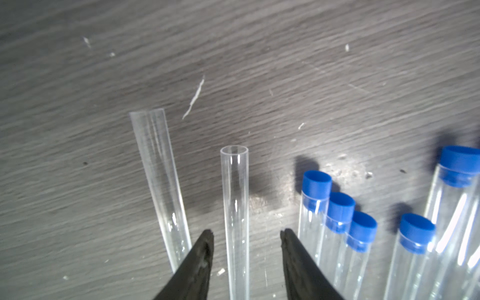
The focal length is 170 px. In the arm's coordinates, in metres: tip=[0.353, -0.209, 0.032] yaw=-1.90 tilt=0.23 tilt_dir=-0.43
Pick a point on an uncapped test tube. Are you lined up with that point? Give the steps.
Uncapped test tube: pixel (235, 194)
Going straight down, the gripper lands at: (241, 221)
Error right in the image ~ -0.004 m
Error up in the image ~ 0.019 m
Image right, in the arm's axes = (cos(yaw), sin(yaw)) = (cos(-1.90), sin(-1.90)) = (-0.323, -0.946)
Image up, in the arm's axes = (-sin(yaw), cos(yaw)) = (0.946, -0.323)
Move = error right * image right + error up * image up = -0.004 * (-0.323, -0.946) + 0.019 * (0.946, -0.323) = (0.019, -0.002) m
New position = tip + move = (0.353, -0.209) + (0.019, -0.002) = (0.372, -0.211) m
Distance to move = sqrt(0.019**2 + (-0.002)**2) = 0.019 m
Lined up (within 0.02 m)? 0.019 < 0.02, so yes
